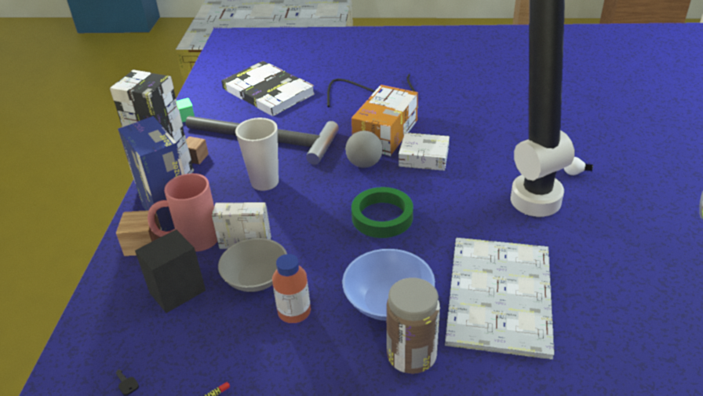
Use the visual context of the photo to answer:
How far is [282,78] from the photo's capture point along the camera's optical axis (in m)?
1.43

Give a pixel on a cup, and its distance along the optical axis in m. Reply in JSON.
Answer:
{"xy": [260, 152], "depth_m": 1.098}

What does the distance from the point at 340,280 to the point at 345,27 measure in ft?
2.89

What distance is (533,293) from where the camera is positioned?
36.75 inches

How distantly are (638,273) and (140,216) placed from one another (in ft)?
2.53

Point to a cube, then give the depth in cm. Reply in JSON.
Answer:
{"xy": [135, 231], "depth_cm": 101.2}

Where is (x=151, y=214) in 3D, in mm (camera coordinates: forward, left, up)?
(1000, 308, -26)

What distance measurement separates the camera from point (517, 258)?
0.99m

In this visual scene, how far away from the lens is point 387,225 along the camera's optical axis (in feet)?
3.41

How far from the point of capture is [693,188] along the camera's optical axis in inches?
43.84

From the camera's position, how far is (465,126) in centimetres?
129.0

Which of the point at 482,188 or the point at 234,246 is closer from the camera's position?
the point at 234,246

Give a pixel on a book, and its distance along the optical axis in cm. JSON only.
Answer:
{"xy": [267, 87], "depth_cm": 140.1}

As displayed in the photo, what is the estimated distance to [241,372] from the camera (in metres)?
0.86

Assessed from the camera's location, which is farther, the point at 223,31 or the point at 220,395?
the point at 223,31

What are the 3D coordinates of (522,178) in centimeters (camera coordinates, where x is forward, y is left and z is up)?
(109.8, -28.9, 3.2)

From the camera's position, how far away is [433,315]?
31.13 inches

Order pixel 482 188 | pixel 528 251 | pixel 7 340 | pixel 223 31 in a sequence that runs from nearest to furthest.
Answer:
pixel 528 251 → pixel 482 188 → pixel 223 31 → pixel 7 340

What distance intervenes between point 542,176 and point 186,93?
805 mm

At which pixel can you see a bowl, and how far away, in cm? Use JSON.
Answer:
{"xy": [379, 277], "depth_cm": 97.2}

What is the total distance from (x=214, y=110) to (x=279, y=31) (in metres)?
0.39
